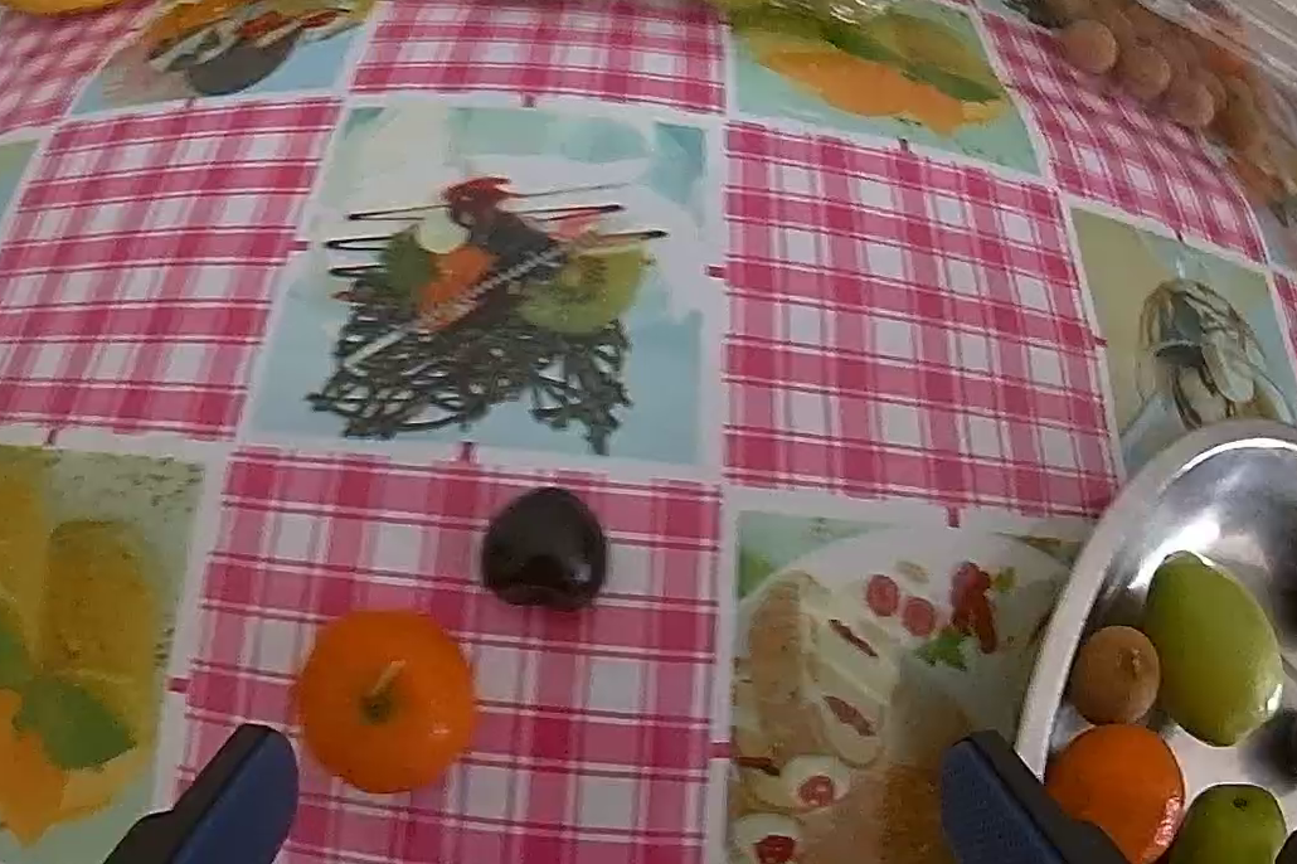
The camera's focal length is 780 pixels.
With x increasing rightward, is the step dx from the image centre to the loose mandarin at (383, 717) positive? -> No.
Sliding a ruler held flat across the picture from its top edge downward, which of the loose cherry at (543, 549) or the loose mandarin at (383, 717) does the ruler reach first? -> The loose cherry.
